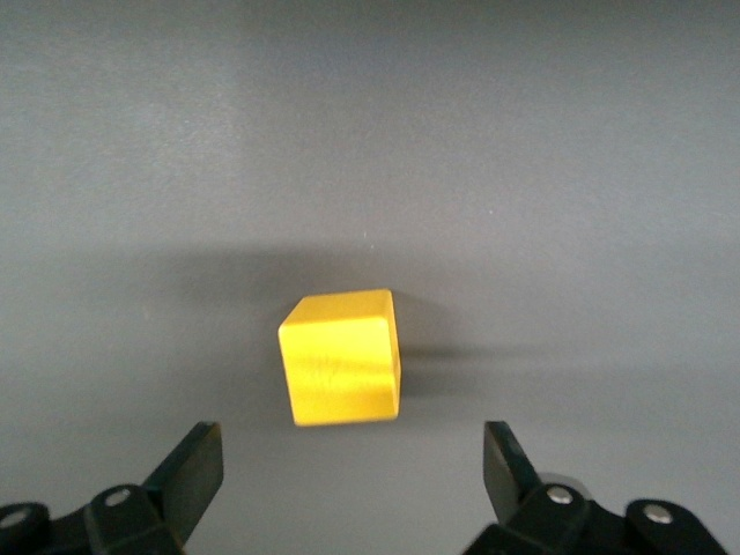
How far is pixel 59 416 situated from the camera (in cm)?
26.4

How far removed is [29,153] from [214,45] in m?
0.11

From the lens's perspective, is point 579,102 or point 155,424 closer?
point 579,102

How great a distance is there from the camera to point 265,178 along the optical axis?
0.737ft

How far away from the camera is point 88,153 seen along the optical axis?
0.23 metres

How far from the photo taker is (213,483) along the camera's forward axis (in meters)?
0.14

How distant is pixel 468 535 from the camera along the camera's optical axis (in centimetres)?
26.3

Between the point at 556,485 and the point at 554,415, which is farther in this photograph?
the point at 554,415

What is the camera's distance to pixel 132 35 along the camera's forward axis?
214 millimetres

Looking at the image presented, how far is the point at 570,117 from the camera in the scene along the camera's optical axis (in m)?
0.21

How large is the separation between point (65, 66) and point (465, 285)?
22.8 cm

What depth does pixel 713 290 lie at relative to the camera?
8.77 inches

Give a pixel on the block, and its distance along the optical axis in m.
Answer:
[342, 360], 0.186 m

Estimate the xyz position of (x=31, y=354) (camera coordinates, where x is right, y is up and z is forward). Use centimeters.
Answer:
(-19.7, -4.3, 25.6)

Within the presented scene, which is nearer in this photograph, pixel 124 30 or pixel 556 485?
pixel 556 485

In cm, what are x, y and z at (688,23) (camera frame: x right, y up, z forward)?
(14.1, 11.4, 19.8)

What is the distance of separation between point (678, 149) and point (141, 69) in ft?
0.86

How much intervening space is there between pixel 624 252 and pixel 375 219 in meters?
0.13
